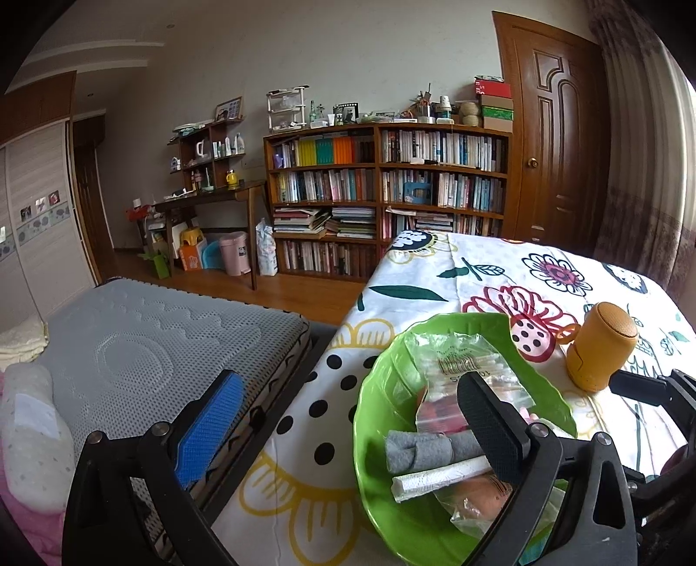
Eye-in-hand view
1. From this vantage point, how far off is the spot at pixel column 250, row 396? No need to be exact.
24 in
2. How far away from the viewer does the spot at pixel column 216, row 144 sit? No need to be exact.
69 in
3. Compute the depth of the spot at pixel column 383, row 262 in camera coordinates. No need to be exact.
18 in
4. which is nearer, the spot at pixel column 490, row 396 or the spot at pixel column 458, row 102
The spot at pixel column 490, row 396
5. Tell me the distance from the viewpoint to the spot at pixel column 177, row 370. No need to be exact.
26 in
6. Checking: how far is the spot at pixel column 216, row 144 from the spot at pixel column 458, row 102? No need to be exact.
72 in
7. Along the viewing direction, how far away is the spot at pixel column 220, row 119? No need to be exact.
67 in
